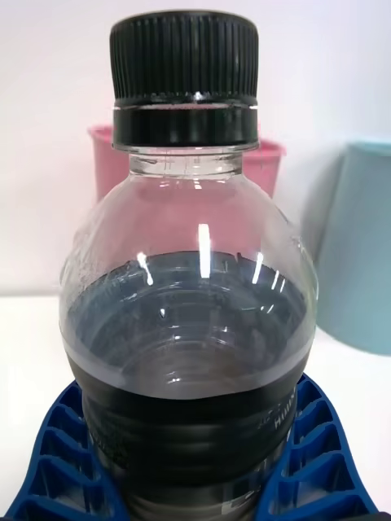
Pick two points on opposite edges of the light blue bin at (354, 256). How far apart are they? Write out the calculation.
Real span ≈ 23.2 cm
Edge pixels: (353, 144), (353, 345)
Span in the image = 345 − 144 = 201 px
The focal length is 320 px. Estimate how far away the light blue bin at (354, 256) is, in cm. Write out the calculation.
Distance = focal length × real span / span in the image = 320 × 23.2 / 201 = 36.9 cm
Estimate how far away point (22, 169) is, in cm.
36.0
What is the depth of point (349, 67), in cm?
36.2
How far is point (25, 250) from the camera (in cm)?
40.5
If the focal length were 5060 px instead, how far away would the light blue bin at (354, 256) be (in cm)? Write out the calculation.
Distance = focal length × real span / span in the image = 5060 × 23.2 / 201 = 584.0 cm
